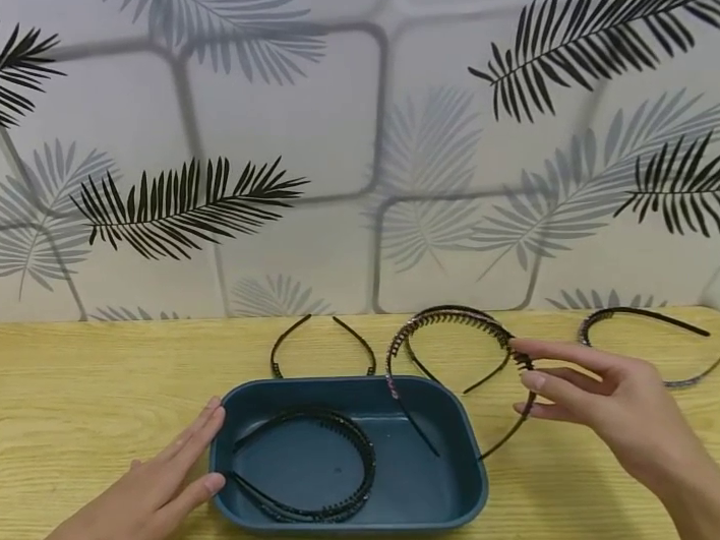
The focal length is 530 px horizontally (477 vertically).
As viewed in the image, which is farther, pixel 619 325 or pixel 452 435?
pixel 619 325

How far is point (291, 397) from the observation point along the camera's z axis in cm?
57.5

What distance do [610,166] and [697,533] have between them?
14.68 inches

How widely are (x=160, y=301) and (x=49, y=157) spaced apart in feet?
0.835

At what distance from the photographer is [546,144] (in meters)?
0.584

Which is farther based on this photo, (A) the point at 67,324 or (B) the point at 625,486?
(A) the point at 67,324

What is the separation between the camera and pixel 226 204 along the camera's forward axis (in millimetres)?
586

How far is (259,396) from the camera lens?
0.561m

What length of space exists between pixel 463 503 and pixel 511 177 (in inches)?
14.36

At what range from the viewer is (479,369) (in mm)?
648

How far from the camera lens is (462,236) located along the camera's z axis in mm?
650

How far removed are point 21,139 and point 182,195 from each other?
17.9 centimetres

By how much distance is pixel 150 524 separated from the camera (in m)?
0.400

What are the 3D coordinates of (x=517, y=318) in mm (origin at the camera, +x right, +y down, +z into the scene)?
(195, 70, 734)

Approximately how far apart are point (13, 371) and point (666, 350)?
0.786m

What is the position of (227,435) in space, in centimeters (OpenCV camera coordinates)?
(-13.8, 19.3, 53.1)

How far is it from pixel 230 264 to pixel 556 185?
14.78 inches

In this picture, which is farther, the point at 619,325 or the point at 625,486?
the point at 619,325

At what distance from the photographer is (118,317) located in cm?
67.7

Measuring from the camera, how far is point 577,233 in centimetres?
67.2

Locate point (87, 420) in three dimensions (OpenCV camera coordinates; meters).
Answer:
(-0.308, 0.192, 0.549)
